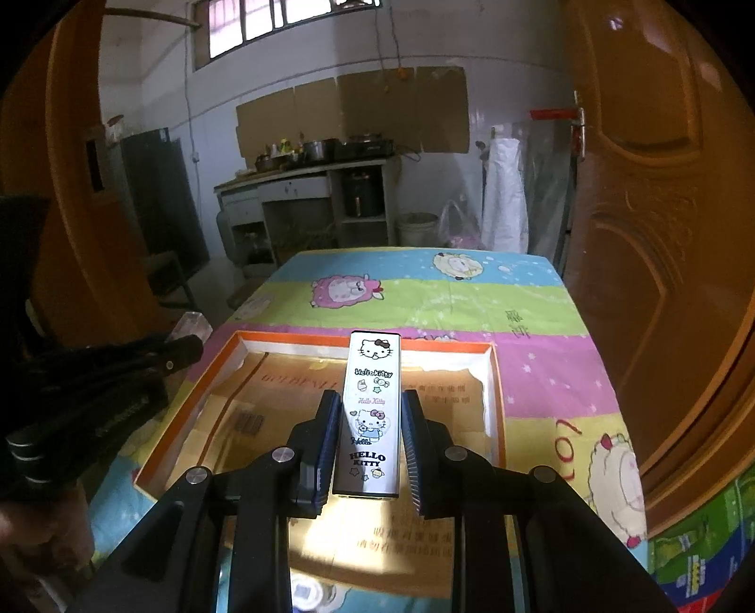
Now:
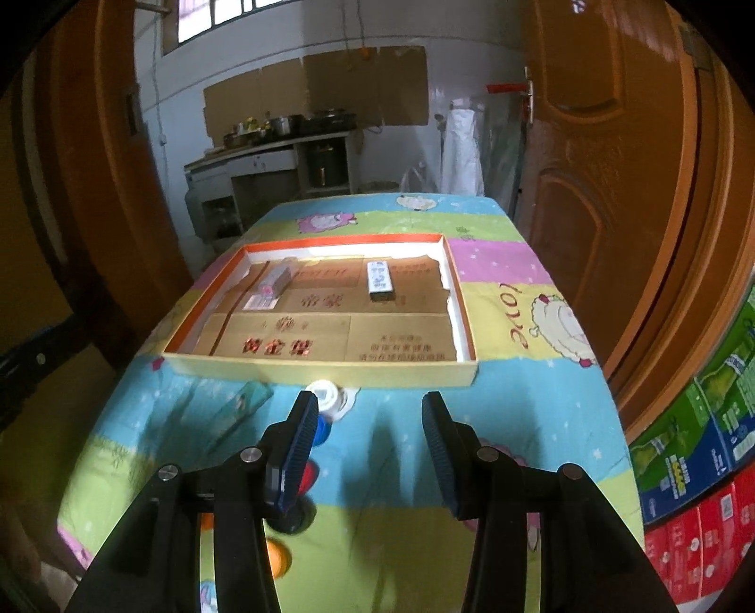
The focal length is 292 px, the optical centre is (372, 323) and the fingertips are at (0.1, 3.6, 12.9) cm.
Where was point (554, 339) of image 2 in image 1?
[607, 511]
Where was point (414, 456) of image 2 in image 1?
out of view
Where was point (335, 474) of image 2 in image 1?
out of view
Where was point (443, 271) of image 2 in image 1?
[487, 401]
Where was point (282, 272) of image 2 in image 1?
[281, 374]
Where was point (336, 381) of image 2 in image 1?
[323, 579]
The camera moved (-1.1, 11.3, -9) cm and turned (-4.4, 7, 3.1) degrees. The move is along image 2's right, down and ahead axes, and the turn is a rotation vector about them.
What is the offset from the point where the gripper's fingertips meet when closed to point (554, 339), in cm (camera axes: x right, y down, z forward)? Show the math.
Match in image 1: (607, 511)
Lens distortion: too large to triangulate
Estimated depth: about 26.1 cm
Right of the camera: about 19.0 cm
Down from the camera: about 1.7 cm
Offset = (right, down, depth) - fingertips = (19.0, 1.7, 26.1) - (0.1, 3.6, 12.9) = (18.9, -1.9, 13.2) cm
Would the fingertips close on that exact spot? no
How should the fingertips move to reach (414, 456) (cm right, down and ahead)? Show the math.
Match in image 1: out of view, so can't triangulate
Estimated depth: about 19.1 cm
Right of the camera: about 3.0 cm
Down from the camera: about 9.5 cm
Offset = (right, down, depth) - fingertips = (3.0, 9.5, 19.1) - (0.1, 3.6, 12.9) = (2.9, 5.9, 6.2) cm
Would the fingertips close on that exact spot? no
